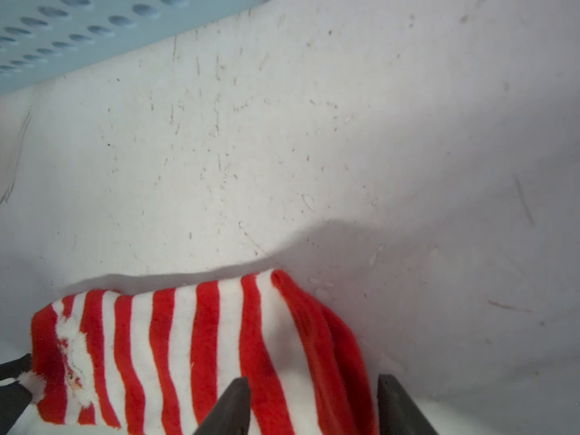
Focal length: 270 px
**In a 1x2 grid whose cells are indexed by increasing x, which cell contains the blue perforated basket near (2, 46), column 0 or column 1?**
column 0

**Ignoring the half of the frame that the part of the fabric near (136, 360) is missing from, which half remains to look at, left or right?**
left

